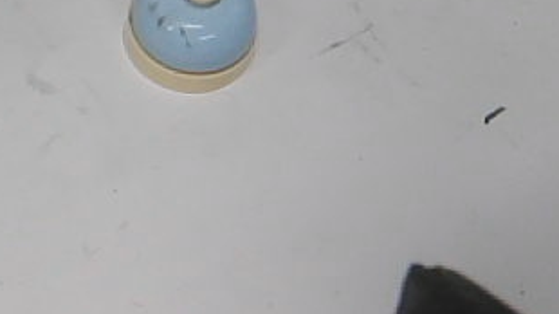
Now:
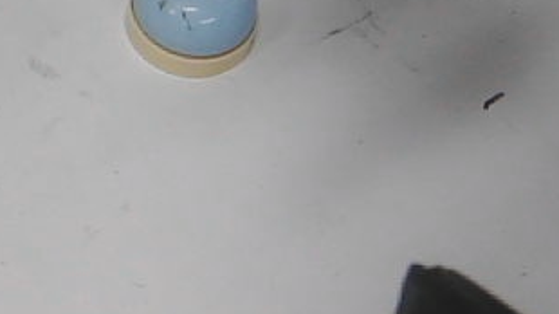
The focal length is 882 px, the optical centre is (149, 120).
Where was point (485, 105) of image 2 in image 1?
[486, 120]
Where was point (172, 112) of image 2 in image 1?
[170, 128]
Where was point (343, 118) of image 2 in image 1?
[343, 133]
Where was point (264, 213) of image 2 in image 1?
[262, 232]
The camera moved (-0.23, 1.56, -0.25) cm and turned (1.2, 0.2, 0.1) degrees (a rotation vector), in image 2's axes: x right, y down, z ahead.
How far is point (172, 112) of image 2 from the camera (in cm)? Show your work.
Same point in image 1: (170, 128)
Lens distortion: small
With the camera's turn undone = (170, 128) rotated by (-1.2, -0.2, -0.1) degrees = (167, 146)
Shift in y = 146 - 112 = 34 px
Pixels from centre = 146 - 120 = 26 px
Depth = (focal length × move down - pixels from centre × move ahead) / shift = (882 × 1.56 - 26 × (-0.25)) / 34 = (1375.92 - (-6.5)) / 34 = 1382.42 / 34 = 40.7 cm
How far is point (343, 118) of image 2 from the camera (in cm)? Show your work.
Same point in image 1: (343, 133)
Lens distortion: small
With the camera's turn undone = (343, 133) rotated by (-1.2, -0.2, -0.1) degrees = (340, 151)
Shift in y = 151 - 118 = 33 px
Pixels from centre = 151 - 120 = 31 px
Depth = (focal length × move down - pixels from centre × move ahead) / shift = (882 × 1.56 - 31 × (-0.25)) / 33 = (1375.92 - (-7.75)) / 33 = 1383.67 / 33 = 41.9 cm
